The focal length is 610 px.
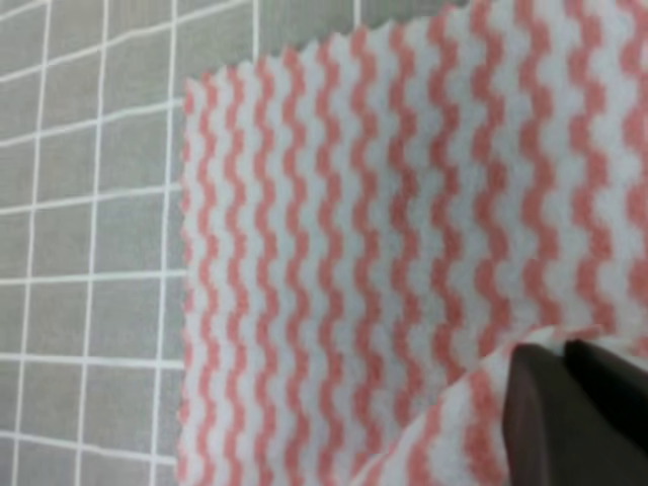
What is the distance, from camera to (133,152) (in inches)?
11.30

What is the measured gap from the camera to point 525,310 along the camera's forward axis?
18.4 cm

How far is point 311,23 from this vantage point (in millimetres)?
242

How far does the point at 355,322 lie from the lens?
214 millimetres

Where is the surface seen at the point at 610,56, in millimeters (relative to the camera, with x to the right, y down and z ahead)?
(86, -59, 180)

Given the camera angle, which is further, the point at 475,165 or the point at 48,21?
the point at 48,21

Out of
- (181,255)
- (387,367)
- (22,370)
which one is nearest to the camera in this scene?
(387,367)

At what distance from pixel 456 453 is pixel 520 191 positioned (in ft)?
0.30

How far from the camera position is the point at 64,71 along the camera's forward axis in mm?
321

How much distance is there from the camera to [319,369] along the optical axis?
21.9 cm

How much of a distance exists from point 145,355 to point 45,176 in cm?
11.8

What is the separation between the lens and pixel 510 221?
0.621ft

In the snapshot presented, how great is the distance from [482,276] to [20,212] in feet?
0.82

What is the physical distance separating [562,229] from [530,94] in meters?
0.04

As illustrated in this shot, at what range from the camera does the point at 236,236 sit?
0.812 feet

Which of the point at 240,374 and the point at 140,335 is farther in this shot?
the point at 140,335

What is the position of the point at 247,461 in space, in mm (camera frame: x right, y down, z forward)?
(-25, 75, 231)

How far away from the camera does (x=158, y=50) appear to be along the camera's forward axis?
11.24 inches

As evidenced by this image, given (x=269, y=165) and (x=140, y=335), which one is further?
(x=140, y=335)

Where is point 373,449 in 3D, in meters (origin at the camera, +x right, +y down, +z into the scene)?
(0.020, 0.063, 0.205)

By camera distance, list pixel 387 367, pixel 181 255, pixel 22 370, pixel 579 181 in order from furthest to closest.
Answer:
pixel 22 370
pixel 181 255
pixel 387 367
pixel 579 181

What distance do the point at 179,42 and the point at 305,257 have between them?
12.3 centimetres

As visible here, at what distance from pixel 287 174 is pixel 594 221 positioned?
11.1 cm
